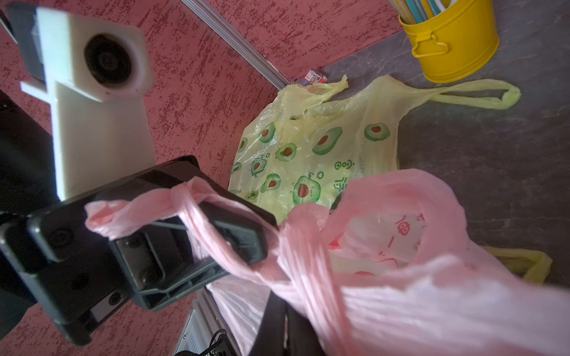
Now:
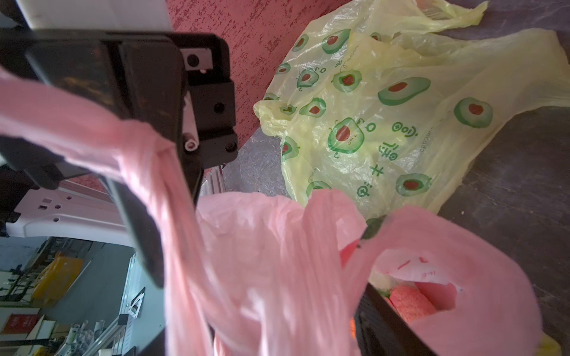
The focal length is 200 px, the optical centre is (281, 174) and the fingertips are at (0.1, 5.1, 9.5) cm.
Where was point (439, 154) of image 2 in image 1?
[374, 167]
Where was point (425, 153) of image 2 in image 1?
[366, 172]
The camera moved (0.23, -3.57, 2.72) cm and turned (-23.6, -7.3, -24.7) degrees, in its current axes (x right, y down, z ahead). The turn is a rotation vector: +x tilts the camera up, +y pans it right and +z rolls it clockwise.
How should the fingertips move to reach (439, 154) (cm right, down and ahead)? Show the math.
Same point in image 1: (374, 167)
Lens distortion: small
Corrected for the turn = (374, 167) rotated by (23.6, 7.3, 24.7) degrees = (426, 131)
Disparity in y = 131 - 154 = -23 px
Pixels from centre = 131 - 174 = -43 px
Depth = (focal length * move down - pixels from centre * move ahead) / disparity = (200 * (-3.57) - (-43) * 2.72) / (-23) = (-714 - (-116.96)) / (-23) = -597.04 / (-23) = 26.0 cm
Right of the camera = (x - centre x) * depth / focal length = (439 - 281) * 26.0 / 200 = 20.5 cm
Down from the camera = (y - centre y) * depth / focal length = (154 - 174) * 26.0 / 200 = -2.6 cm
Offset = (right, down, depth) - fingertips = (20.5, -2.6, 26.0) - (0.1, 5.1, 9.5) = (20.4, -7.7, 16.5) cm
Would closing now pinch that exact spot? no
